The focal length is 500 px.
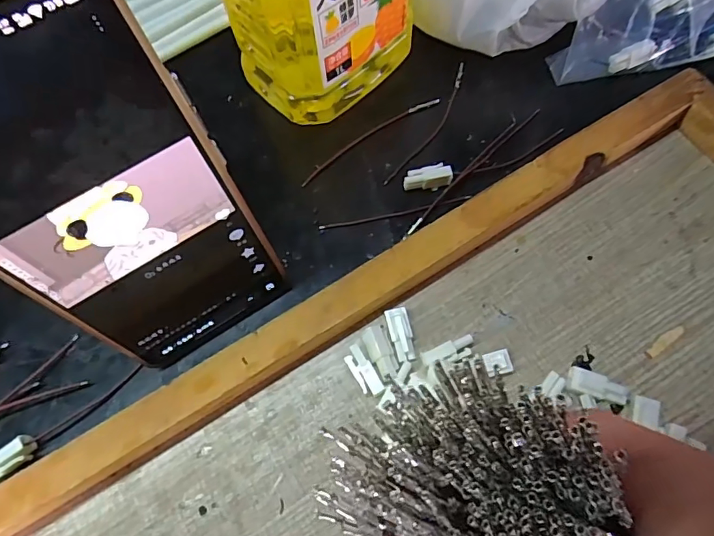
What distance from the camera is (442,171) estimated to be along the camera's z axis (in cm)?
26.4

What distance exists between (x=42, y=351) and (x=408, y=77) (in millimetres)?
254

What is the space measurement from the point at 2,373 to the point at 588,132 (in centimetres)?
32.2

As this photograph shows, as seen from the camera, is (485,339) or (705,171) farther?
(705,171)

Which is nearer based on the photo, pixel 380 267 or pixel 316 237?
pixel 380 267

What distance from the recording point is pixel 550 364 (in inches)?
9.02

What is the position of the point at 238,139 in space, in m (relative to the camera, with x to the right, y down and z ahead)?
(-0.070, -0.076, 0.294)

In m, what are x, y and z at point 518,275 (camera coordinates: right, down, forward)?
(0.081, 0.004, 0.248)

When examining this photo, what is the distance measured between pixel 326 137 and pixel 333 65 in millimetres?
48

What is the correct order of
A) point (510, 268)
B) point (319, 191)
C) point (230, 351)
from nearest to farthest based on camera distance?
point (230, 351) → point (510, 268) → point (319, 191)

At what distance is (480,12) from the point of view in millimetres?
272

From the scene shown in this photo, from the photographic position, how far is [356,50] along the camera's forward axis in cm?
25.4

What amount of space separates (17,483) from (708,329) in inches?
12.33

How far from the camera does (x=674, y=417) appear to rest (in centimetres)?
21.7

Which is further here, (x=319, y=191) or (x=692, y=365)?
(x=319, y=191)

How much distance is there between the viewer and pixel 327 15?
0.729ft

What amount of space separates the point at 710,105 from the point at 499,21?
119mm

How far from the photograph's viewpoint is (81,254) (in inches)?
6.78

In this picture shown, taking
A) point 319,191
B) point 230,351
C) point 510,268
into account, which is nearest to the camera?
point 230,351

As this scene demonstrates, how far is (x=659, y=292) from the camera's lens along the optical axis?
23.9 centimetres

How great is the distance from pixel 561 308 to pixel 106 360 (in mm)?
226

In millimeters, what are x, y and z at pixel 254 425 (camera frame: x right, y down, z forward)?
(-47, 73, 230)

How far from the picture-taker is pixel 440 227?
0.239 meters
